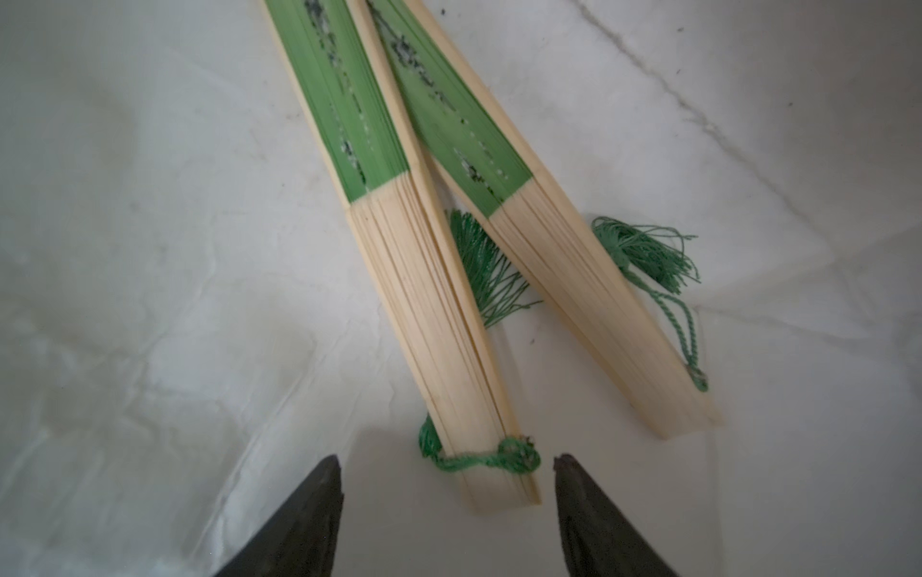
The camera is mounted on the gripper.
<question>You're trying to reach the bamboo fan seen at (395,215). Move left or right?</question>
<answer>Left</answer>
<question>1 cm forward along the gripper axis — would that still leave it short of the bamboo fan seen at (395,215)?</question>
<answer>Yes</answer>
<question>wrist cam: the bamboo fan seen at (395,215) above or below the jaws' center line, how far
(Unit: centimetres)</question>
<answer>Up: 6.3 cm</answer>
